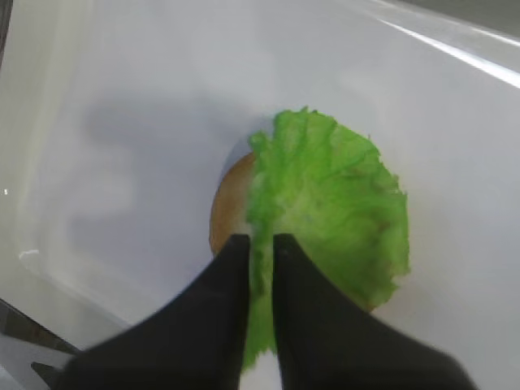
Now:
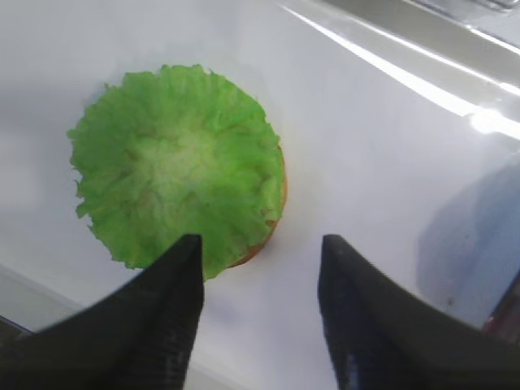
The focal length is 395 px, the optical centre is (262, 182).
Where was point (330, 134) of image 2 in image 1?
[459, 169]
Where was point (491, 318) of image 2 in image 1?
out of view
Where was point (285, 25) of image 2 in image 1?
[395, 48]
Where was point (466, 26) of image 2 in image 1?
out of view
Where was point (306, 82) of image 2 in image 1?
[425, 110]
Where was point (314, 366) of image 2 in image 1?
out of view
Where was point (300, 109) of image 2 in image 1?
[418, 142]
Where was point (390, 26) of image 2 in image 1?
out of view
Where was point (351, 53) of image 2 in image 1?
[482, 71]
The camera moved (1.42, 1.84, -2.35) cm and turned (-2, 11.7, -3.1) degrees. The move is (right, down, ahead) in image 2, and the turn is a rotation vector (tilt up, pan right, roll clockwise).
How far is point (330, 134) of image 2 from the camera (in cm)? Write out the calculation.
Match in image 1: (459, 169)
Lens distortion: small
Without the rotation = (459, 169) rotated by (2, -11.7, 3.1) degrees = (367, 164)
Parallax in x = 367 − 330 = 37 px
Pixels from centre = 367 − 262 = 105 px
Depth = (focal length × move right − pixels from centre × move ahead) ÷ parallax = (395 × 1.42 − 105 × (-2.35)) ÷ 37 = (560.9 − (-246.75)) ÷ 37 = 807.65 ÷ 37 = 21.8 cm
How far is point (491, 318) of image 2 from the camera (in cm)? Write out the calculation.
Match in image 1: out of view, so can't triangulate
Depth ≈ 21.3 cm
